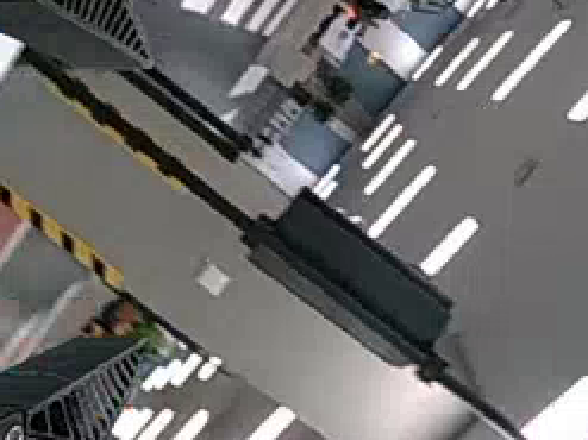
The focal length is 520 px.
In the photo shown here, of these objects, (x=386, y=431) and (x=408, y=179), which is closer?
(x=386, y=431)

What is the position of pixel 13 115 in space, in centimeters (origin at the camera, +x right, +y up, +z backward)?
(-123.0, 46.4, -234.3)

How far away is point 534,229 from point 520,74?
3069 millimetres

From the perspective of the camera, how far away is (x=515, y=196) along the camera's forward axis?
3850 mm

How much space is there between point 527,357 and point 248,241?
1708 millimetres

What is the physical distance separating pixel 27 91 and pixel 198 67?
2146 millimetres

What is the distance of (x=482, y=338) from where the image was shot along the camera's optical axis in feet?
9.870

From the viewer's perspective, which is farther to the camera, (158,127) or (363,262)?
(158,127)

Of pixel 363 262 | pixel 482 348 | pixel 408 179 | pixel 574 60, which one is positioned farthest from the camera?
pixel 408 179

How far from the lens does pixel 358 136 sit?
1133.9 centimetres

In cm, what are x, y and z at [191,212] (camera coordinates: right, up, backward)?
(-46.3, 3.5, -240.7)

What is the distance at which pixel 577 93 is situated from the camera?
4048mm

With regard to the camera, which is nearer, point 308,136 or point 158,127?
point 158,127

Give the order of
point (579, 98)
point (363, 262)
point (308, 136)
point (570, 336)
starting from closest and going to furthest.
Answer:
point (363, 262) → point (570, 336) → point (579, 98) → point (308, 136)

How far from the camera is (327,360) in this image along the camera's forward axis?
8.329ft

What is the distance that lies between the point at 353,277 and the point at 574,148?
8.657 feet

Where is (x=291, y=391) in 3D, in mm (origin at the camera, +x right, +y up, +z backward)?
(-6, -853, -2603)

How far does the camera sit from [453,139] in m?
6.264

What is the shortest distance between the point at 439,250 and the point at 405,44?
25.046 feet

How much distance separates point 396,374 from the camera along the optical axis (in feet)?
8.292

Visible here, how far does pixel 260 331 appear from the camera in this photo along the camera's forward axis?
2.535m

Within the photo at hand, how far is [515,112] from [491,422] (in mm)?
4053

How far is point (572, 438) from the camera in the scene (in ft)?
6.615
